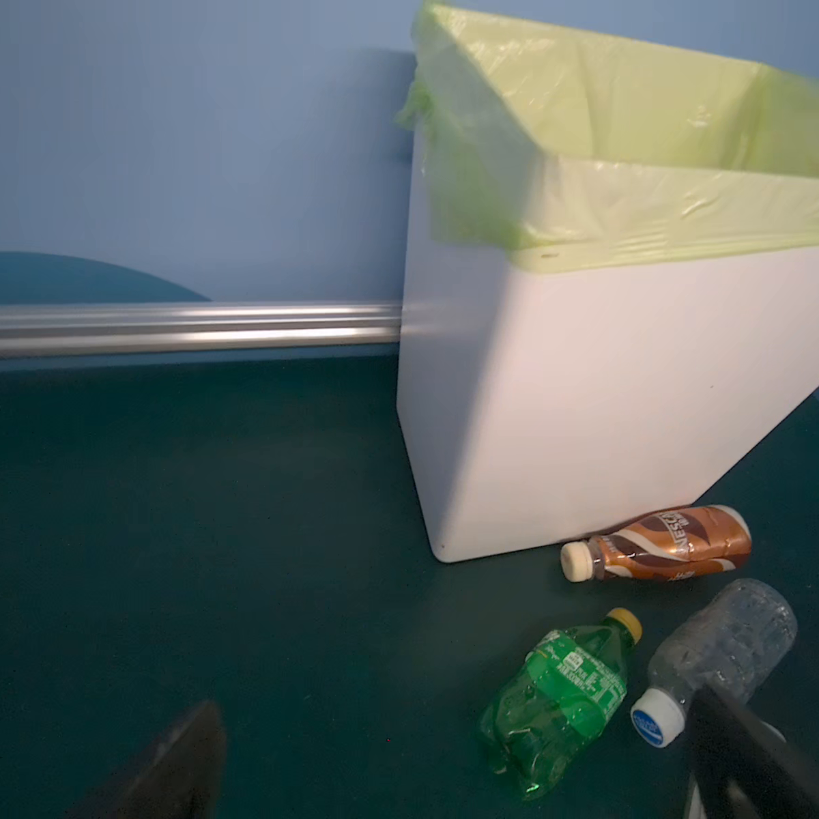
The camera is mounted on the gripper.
<question>Suppose the picture is spun 180°: on which side of the green bottle located at (549,712) does the brown bottle located at (690,541) land, right or left?</question>
<answer>Left</answer>
<question>An instruction says 'move ___ from the brown bottle located at (690,541) to reach the green bottle located at (549,712)' in the camera's view. Which word would make it wrong, right or left?</question>
<answer>Right</answer>
<question>Sweeping upward from the bottom border of the picture, would the green bottle located at (549,712) be reached after the brown bottle located at (690,541)?</question>
<answer>No</answer>
